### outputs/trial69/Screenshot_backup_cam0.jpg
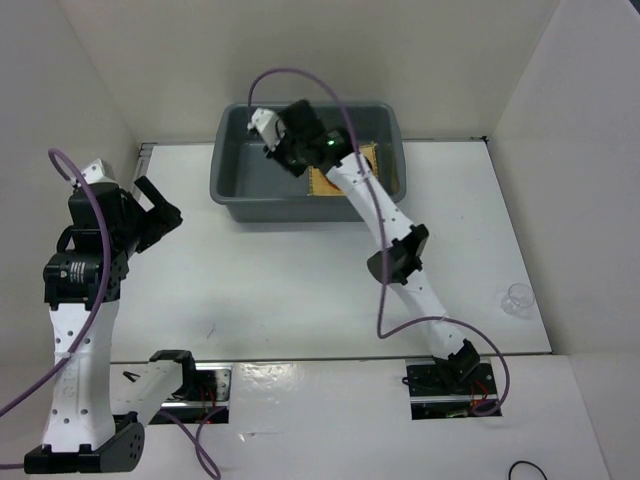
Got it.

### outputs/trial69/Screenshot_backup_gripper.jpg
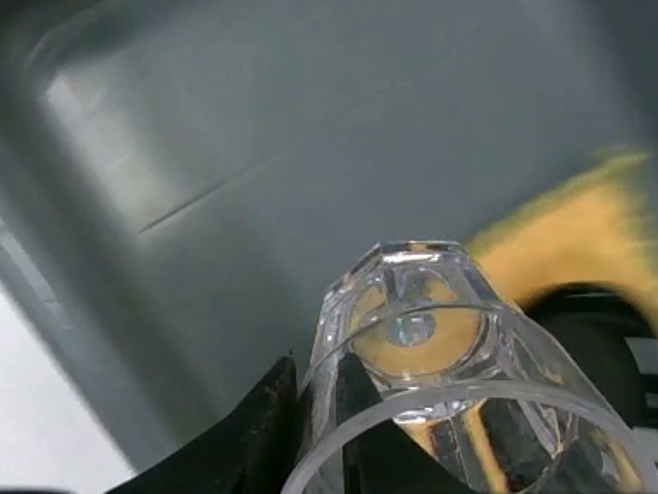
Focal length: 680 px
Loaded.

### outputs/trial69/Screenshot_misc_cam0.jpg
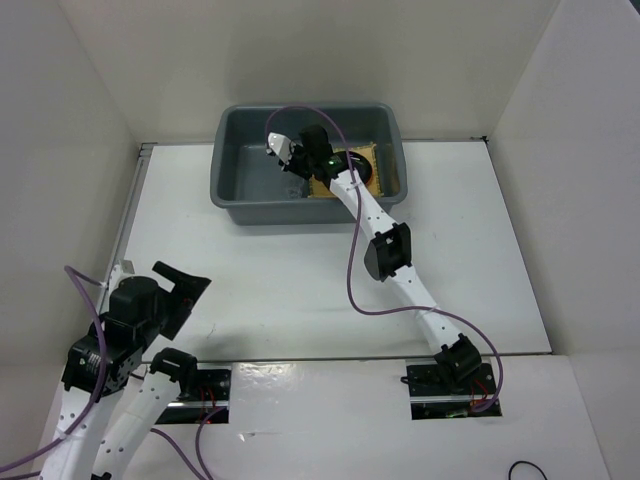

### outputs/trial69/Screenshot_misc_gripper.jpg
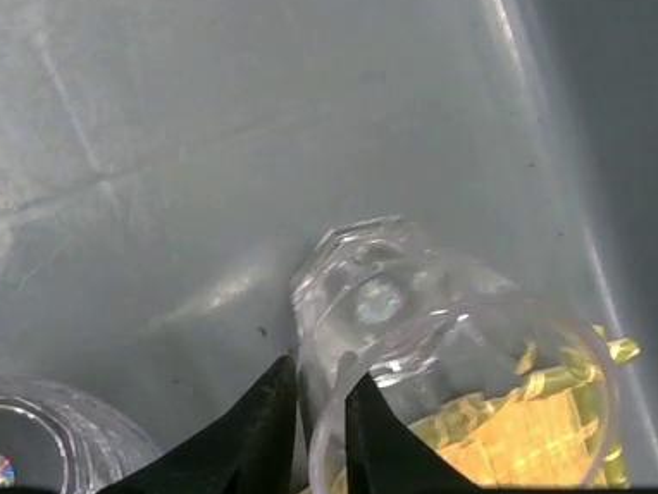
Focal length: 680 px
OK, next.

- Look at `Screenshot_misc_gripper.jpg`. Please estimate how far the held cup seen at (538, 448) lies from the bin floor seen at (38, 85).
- 0.182 meters
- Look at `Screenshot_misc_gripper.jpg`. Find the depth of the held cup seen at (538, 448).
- 0.217 meters
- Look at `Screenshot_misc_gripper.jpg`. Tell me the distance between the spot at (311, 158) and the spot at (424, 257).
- 0.047 meters
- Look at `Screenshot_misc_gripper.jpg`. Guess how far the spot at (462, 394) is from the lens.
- 0.206 meters
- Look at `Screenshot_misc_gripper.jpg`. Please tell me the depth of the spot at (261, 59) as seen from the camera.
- 0.197 meters
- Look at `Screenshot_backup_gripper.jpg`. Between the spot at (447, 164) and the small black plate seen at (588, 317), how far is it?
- 0.120 meters
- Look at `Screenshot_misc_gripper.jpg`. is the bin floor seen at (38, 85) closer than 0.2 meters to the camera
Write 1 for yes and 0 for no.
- 1
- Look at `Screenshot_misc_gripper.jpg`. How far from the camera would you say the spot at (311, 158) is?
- 0.201 meters
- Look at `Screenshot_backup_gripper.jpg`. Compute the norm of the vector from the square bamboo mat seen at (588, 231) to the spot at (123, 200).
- 0.261 meters
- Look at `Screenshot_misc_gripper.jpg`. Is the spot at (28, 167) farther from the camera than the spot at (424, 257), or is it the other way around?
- the spot at (424, 257)
